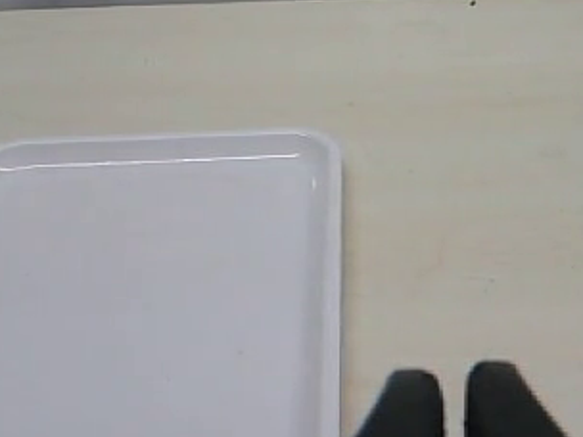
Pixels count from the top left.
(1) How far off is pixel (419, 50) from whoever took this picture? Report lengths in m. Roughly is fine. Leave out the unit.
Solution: 0.58
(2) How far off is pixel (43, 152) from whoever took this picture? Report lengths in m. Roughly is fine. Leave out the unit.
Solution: 0.50
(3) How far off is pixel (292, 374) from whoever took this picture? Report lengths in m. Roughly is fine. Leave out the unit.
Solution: 0.36
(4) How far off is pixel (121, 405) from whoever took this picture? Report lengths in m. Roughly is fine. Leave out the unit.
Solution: 0.35
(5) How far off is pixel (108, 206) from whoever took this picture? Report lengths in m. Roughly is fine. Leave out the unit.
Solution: 0.46
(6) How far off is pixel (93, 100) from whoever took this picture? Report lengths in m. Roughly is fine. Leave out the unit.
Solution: 0.55
